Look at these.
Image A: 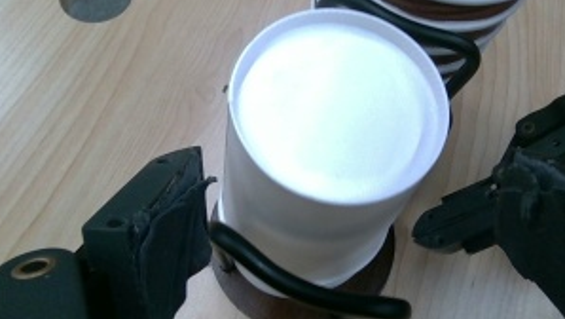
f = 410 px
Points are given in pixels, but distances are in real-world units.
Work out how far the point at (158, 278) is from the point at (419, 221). 140 millimetres.
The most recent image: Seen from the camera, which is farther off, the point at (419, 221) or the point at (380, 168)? The point at (419, 221).
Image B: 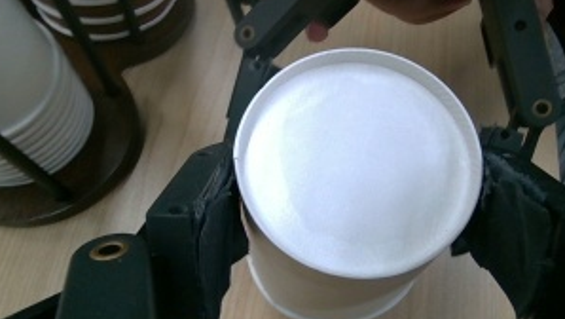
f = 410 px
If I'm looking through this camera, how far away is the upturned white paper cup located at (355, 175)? 84 millimetres.
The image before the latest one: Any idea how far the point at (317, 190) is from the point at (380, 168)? 19 millimetres.
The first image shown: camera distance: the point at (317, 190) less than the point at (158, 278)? No.
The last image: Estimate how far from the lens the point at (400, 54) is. 283 millimetres.
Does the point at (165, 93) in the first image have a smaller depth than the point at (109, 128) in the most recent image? No.
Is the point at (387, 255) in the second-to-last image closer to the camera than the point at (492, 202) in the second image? No.
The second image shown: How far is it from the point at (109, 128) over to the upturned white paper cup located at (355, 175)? 187 millimetres.
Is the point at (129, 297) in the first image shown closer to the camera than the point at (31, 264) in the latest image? Yes.
